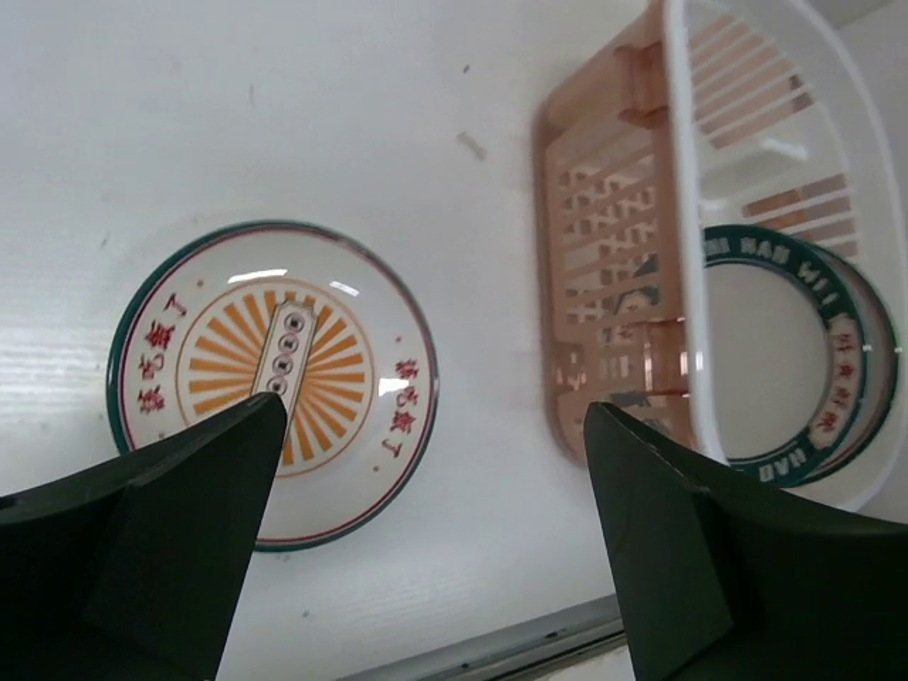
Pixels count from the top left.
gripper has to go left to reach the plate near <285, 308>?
Yes.
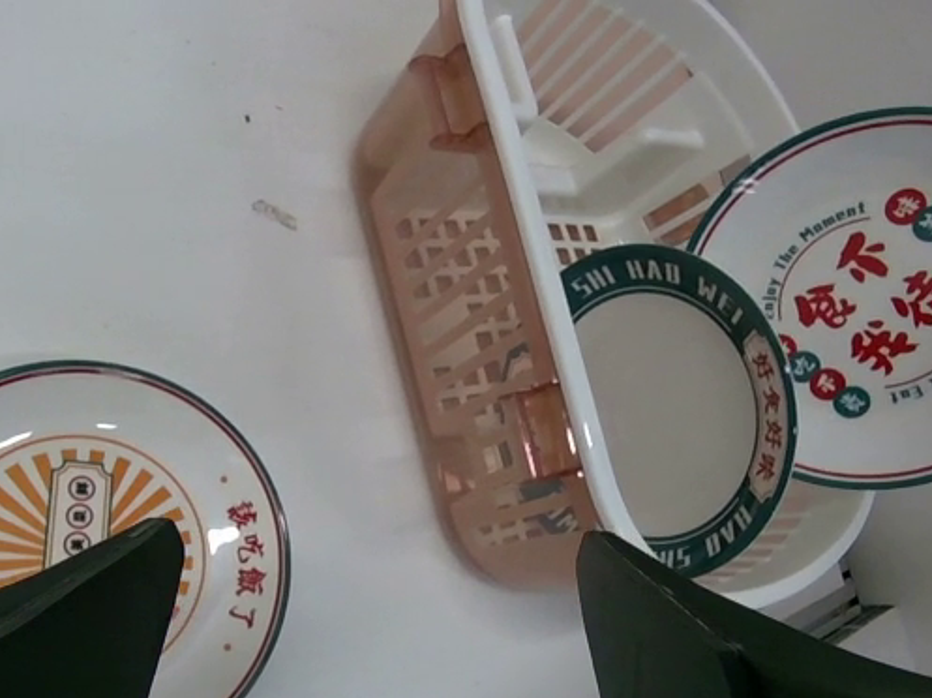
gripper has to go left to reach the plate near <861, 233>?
No.
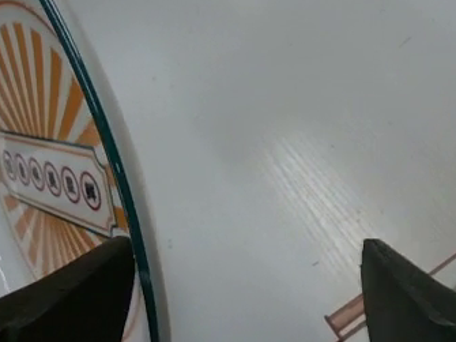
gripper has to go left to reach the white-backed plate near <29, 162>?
Yes.
